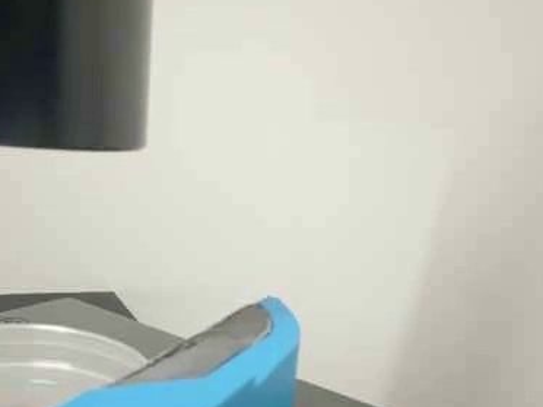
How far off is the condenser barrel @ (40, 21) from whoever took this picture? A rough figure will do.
approx. 0.12 m
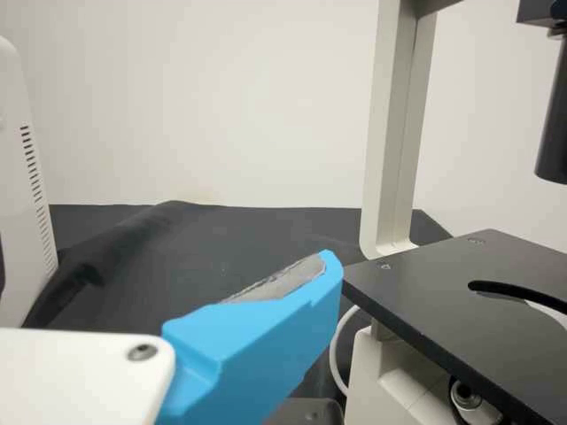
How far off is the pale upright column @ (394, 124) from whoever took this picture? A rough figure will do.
approx. 0.32 m
